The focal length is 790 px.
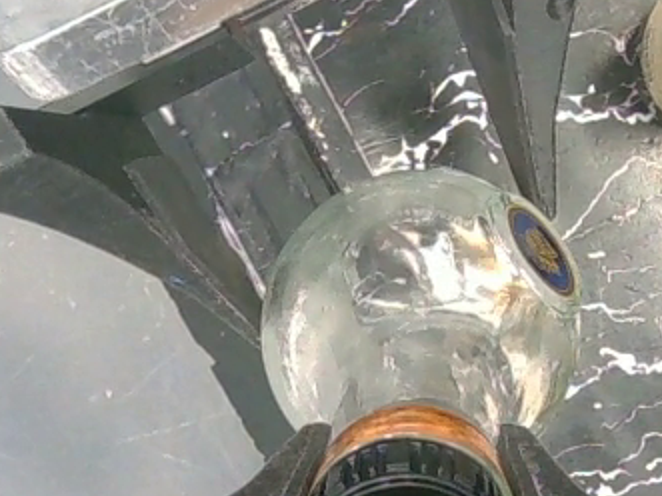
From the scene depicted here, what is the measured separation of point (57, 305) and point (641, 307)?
35.5 centimetres

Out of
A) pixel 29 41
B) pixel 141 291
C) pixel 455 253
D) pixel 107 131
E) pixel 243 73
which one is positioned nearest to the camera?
pixel 29 41

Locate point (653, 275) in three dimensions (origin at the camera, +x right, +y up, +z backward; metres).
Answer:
(0.176, -0.014, -0.413)

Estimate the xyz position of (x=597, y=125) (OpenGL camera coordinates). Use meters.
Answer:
(0.142, 0.065, -0.413)

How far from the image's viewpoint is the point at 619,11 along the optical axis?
1.327 ft

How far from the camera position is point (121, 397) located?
51.0 centimetres

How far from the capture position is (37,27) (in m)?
0.097

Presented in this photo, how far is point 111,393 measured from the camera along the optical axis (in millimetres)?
511

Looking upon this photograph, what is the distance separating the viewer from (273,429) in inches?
19.03

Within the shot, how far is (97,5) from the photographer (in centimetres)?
9.7

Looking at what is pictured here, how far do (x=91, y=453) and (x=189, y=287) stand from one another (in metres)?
0.351

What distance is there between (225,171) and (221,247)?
9.47 inches

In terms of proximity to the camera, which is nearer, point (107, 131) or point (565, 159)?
point (107, 131)

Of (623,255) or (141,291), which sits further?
(141,291)

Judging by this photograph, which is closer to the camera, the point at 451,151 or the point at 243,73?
the point at 451,151

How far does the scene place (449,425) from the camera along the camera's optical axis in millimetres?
116

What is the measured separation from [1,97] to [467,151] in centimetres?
28.2

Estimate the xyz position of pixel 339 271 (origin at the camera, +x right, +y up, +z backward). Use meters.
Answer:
(0.002, -0.006, -0.186)

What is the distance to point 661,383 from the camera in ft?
1.373

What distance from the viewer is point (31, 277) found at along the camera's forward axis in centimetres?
51.6

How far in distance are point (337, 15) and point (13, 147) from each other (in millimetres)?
317

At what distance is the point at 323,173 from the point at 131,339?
16.1 cm

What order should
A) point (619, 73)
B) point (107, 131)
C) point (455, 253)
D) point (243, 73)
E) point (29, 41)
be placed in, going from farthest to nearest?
point (243, 73) → point (619, 73) → point (107, 131) → point (455, 253) → point (29, 41)
